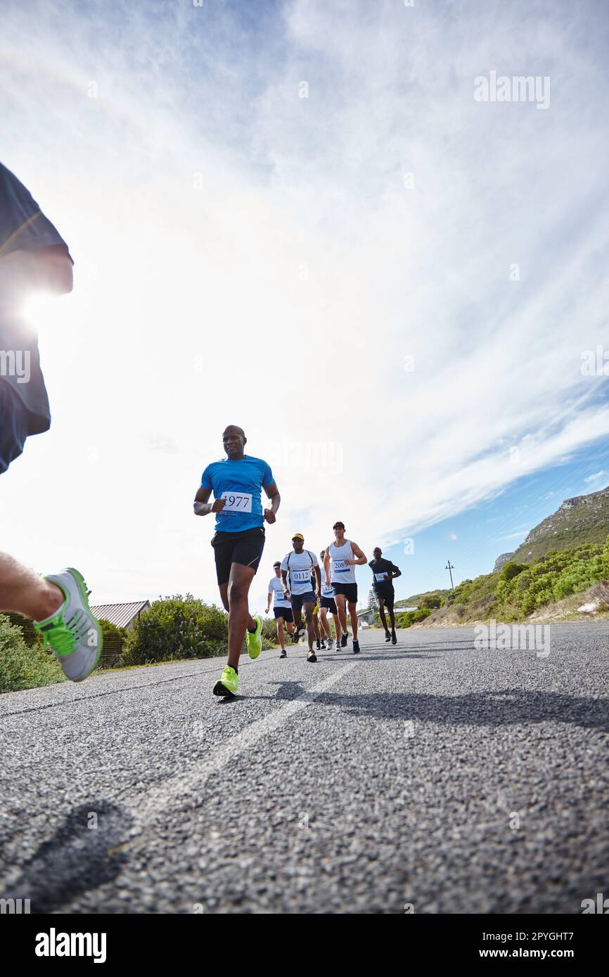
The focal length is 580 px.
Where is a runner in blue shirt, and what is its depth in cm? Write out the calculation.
Pixel: (238, 539)
Edge pixels: (233, 424), (233, 694)
Apparent size = 694 - 424 = 270 px
True size ≈ 190.5 cm
Distance = focal length * true size / apparent size = 580 * 190.5 / 270 = 409.2 cm
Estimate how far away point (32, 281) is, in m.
2.47
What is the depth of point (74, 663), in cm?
259.8
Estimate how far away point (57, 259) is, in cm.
251.2
